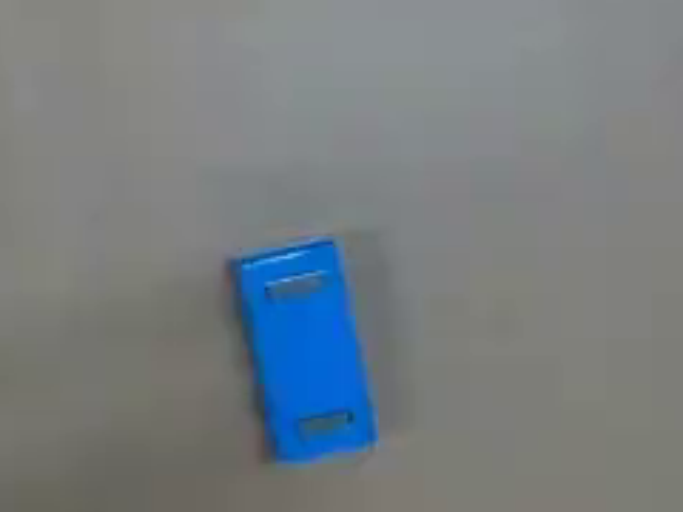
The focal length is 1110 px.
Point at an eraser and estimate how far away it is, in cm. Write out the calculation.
Position in the image: (305, 351)
Edge pixels: (284, 247), (327, 459)
Apparent size = sqrt((327 - 284)^2 + (459 - 247)^2) = 216 px
Real size ≈ 11.1 cm
Distance from the camera = focal length * real size / apparent size = 1110 * 11.1 / 216 = 57.0 cm
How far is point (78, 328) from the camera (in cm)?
58.5
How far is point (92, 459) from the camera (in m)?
0.589
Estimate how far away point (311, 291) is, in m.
0.558
